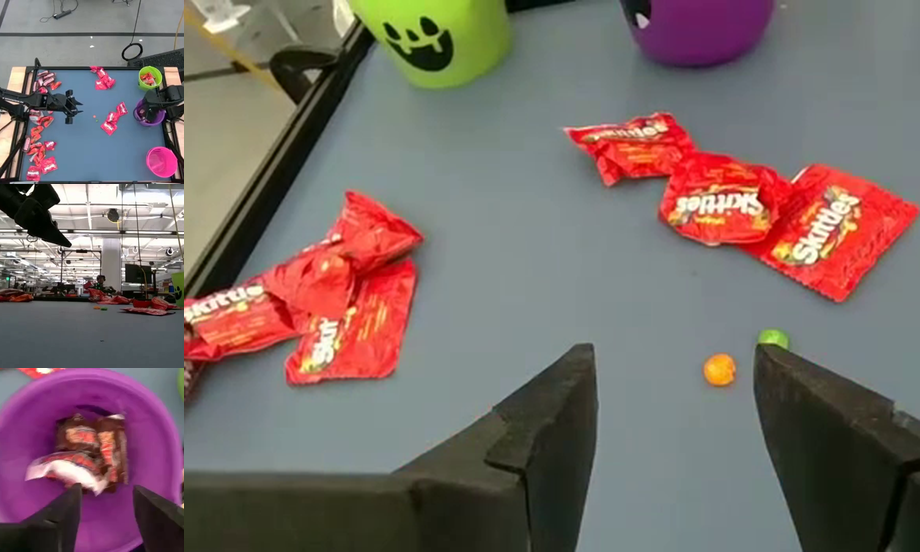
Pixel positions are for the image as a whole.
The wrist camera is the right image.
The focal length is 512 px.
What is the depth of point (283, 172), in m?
0.422
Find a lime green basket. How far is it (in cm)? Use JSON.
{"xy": [433, 37], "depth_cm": 42.5}
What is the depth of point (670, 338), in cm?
27.7
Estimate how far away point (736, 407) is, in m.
0.248
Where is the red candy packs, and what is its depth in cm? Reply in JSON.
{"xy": [784, 213], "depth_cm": 30.5}
